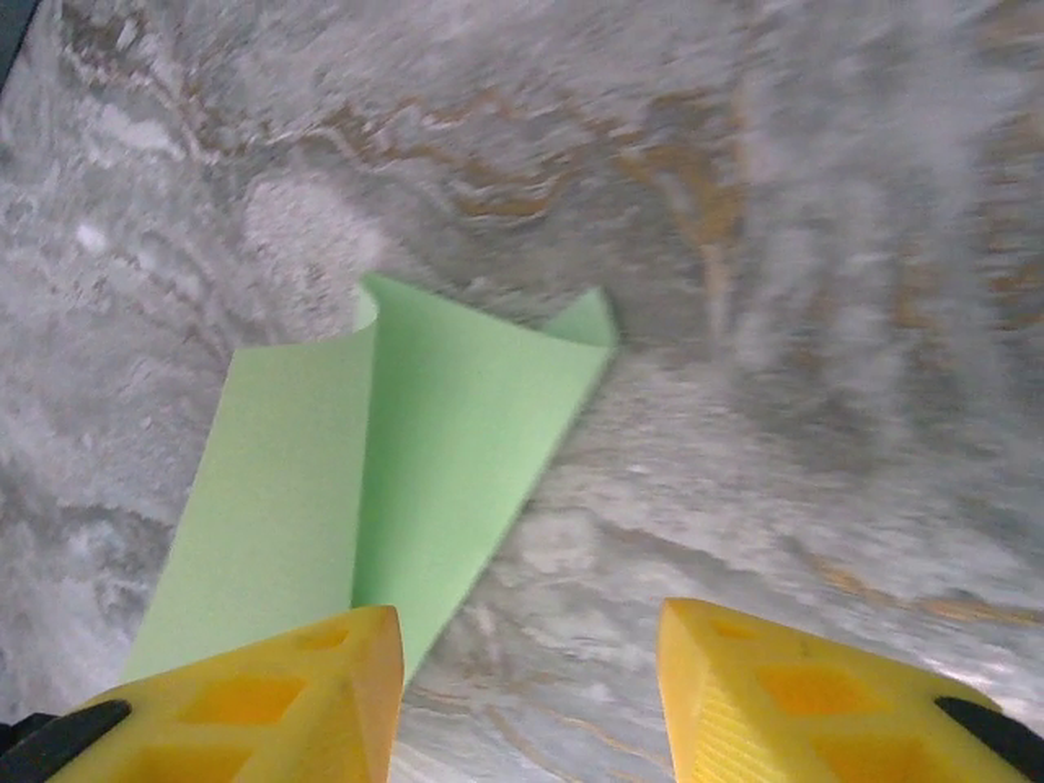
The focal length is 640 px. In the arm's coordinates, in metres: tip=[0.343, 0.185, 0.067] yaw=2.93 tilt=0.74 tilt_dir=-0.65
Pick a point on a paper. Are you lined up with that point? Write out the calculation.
Paper: pixel (408, 473)
Going straight down, the gripper lands at: (683, 532)
Error right in the picture ≈ -0.083 m
Error up in the picture ≈ -0.001 m
Picture right, in the arm's axes = (cos(yaw), sin(yaw)) = (cos(2.93), sin(2.93)) = (-0.978, 0.210)
Picture up, in the arm's axes = (-sin(yaw), cos(yaw)) = (-0.210, -0.978)
Move = error right · picture right + error up · picture up = -0.083 · (-0.978, 0.210) + (-0.001) · (-0.210, -0.978) = (0.081, -0.016) m
Goal = tip + move = (0.343, 0.185) + (0.081, -0.016) = (0.424, 0.169) m
Length of the move = √(0.081² + (-0.016)²) = 0.083 m
Lined up (within 0.02 m)? 0.083 ≥ 0.02, so no
